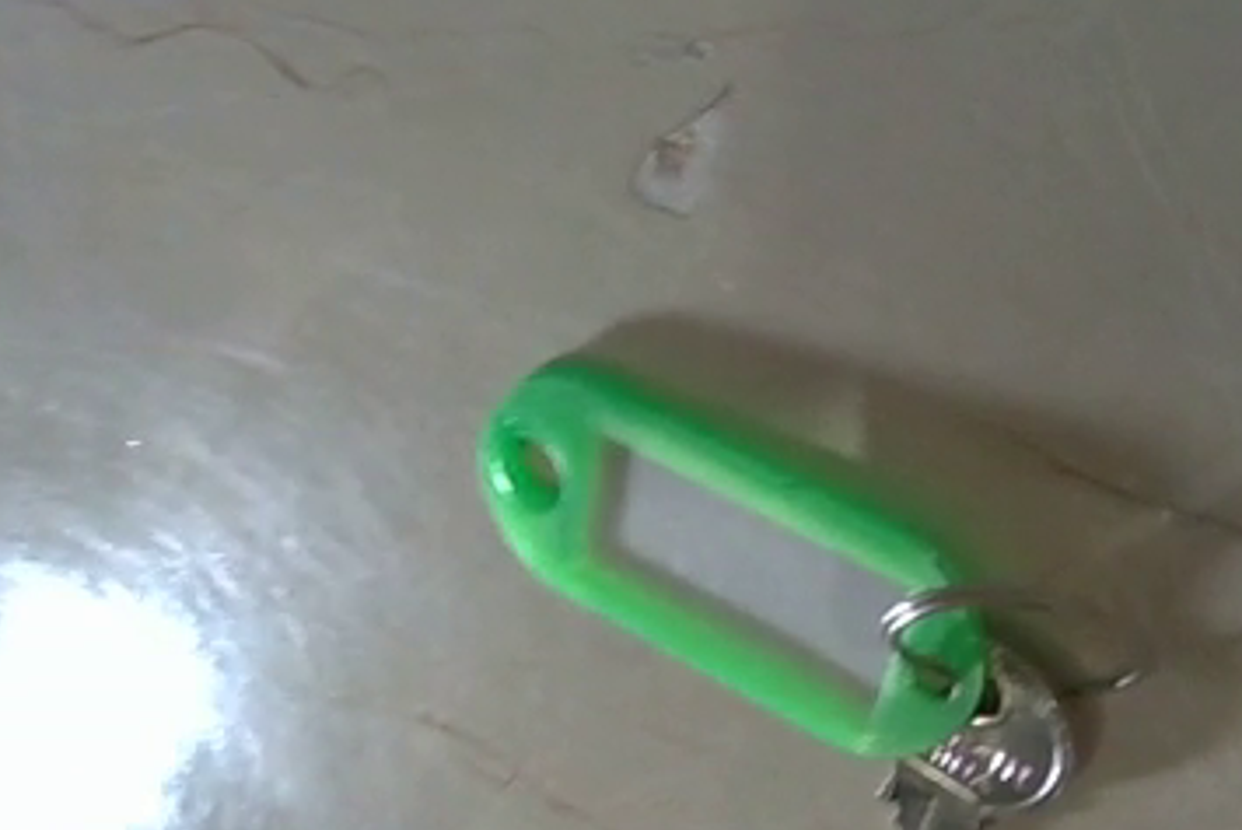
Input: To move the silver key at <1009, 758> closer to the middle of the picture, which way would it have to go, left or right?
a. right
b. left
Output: b
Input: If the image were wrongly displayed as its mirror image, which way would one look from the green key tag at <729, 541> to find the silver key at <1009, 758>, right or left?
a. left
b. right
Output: a
